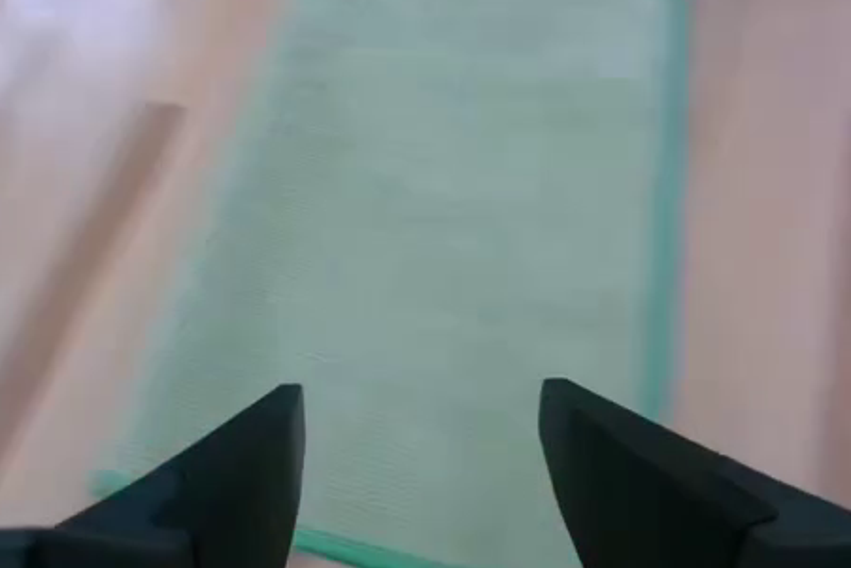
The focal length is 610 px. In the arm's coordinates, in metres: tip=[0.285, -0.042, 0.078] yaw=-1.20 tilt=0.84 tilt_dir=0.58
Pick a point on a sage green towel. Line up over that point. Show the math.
Sage green towel: pixel (429, 265)
Spot straight below the gripper: (459, 492)
Error right in the picture ≈ -0.005 m
Error up in the picture ≈ 0.080 m
Picture right, in the arm's axes = (cos(yaw), sin(yaw)) = (cos(-1.20), sin(-1.20)) = (0.362, -0.932)
Picture up, in the arm's axes = (-sin(yaw), cos(yaw)) = (0.932, 0.362)
Move = error right × picture right + error up × picture up = -0.005 × (0.362, -0.932) + 0.080 × (0.932, 0.362) = (0.073, 0.034) m
Target = tip + move = (0.285, -0.042) + (0.073, 0.034) = (0.358, -0.008) m
Distance to move = √(0.073² + 0.034²) = 0.081 m
Lined up to begin with (within 0.02 m)? 0.081 ≥ 0.02, so no
